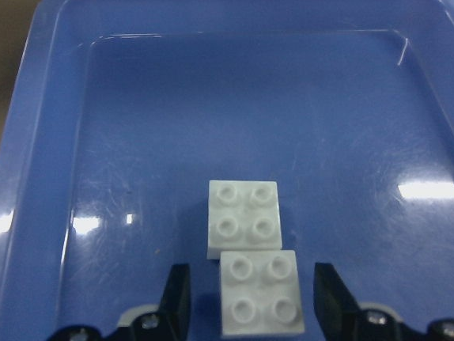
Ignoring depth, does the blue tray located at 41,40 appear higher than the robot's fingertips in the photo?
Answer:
Yes.
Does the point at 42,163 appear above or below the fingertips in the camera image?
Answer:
In the camera image, the point at 42,163 is above the fingertips.
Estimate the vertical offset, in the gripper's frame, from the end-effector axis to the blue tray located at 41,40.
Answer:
Go 115 millimetres up.
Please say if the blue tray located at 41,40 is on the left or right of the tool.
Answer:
I'd say left.
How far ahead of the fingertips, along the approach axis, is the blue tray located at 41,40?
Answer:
Looks like 51 millimetres.
